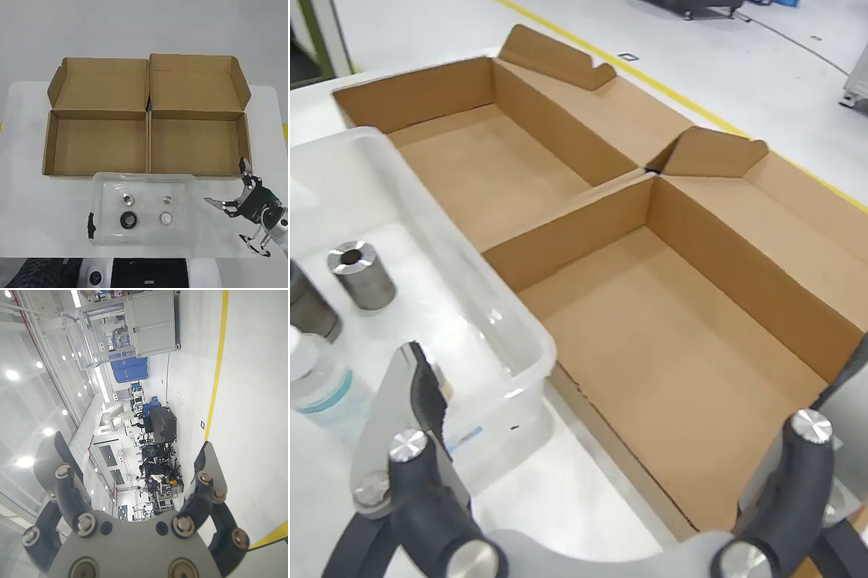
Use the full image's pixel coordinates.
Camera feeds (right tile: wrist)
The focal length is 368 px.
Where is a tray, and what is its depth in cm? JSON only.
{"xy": [454, 226], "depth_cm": 26.6}
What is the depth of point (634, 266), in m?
0.394
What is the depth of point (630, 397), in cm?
31.1
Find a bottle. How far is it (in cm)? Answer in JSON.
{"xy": [296, 367], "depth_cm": 19.1}
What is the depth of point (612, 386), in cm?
31.5
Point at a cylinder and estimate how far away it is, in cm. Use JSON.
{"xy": [361, 278], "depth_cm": 30.0}
